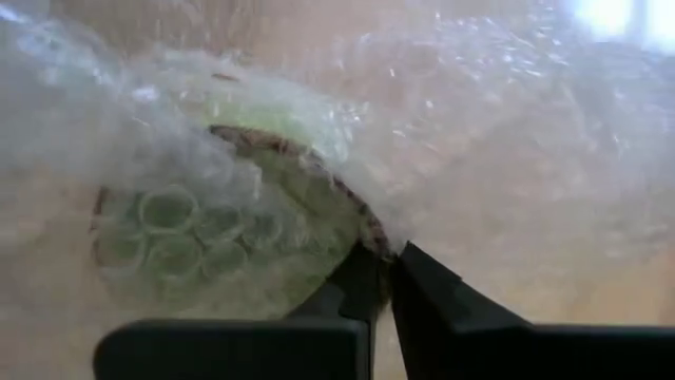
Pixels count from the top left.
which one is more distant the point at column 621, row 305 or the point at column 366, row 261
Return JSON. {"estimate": "point at column 621, row 305"}
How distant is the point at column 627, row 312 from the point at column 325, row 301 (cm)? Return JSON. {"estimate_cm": 19.1}
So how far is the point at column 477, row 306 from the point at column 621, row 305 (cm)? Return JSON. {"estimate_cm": 17.1}
